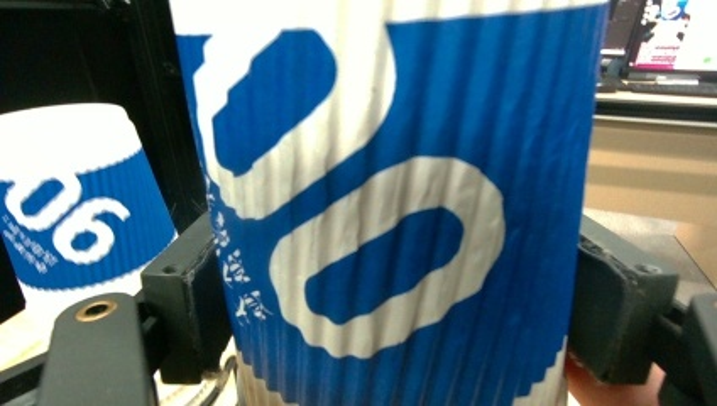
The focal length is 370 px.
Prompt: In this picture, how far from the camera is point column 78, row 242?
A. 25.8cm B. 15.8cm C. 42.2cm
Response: B.

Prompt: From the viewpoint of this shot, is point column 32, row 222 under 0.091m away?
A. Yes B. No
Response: B.

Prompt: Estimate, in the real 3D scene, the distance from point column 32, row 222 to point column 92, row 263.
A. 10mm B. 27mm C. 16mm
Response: B.

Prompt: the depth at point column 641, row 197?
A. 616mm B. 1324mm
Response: B.

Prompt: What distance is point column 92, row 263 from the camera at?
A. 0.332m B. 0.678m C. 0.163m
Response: C.

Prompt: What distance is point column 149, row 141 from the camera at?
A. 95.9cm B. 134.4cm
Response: B.

